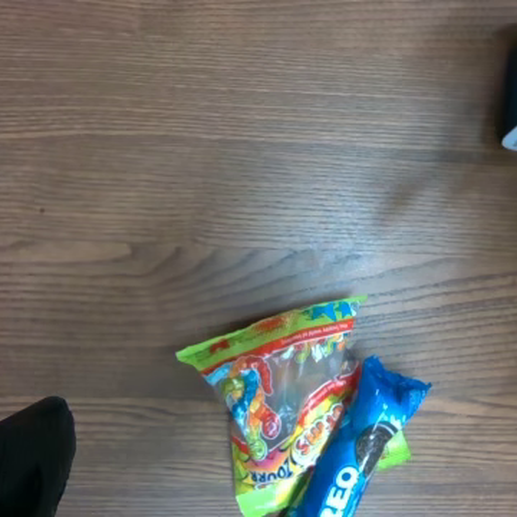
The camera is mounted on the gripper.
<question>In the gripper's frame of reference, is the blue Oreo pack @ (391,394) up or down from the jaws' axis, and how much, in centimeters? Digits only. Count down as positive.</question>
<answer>16.7</answer>
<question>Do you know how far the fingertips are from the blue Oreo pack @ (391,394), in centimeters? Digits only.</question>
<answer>26.2</answer>
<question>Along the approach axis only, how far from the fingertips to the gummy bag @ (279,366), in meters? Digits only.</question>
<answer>0.191</answer>
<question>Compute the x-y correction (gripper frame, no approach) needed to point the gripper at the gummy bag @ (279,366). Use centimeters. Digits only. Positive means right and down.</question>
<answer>(-2.3, 14.0)</answer>
